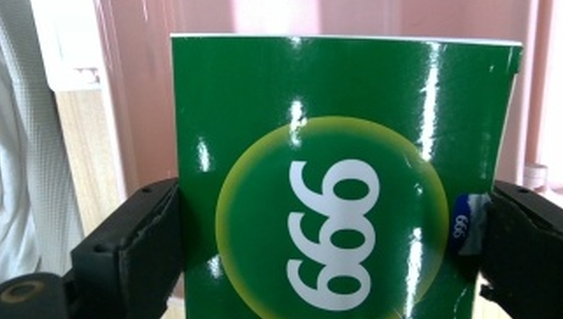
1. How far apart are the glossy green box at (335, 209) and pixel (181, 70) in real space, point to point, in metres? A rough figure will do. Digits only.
0.04
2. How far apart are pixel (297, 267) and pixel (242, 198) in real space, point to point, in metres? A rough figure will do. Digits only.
0.02
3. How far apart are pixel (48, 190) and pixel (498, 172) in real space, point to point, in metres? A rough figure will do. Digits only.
0.33
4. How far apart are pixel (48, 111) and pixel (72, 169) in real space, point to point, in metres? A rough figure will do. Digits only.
0.07
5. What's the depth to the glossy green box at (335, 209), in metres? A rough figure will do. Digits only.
0.08
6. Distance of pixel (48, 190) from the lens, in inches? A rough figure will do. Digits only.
13
